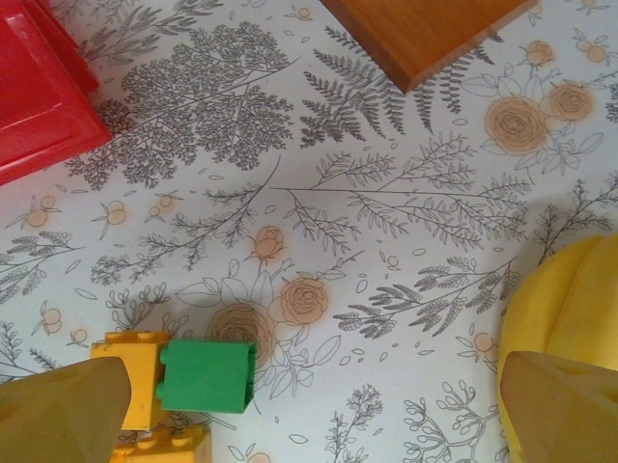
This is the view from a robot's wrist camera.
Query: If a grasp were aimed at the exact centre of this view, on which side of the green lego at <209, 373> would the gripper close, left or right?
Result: right
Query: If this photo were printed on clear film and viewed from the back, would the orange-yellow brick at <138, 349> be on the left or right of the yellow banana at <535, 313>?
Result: right
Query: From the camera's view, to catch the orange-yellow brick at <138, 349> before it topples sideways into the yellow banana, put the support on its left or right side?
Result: right
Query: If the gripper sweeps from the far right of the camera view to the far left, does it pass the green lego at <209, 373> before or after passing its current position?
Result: after
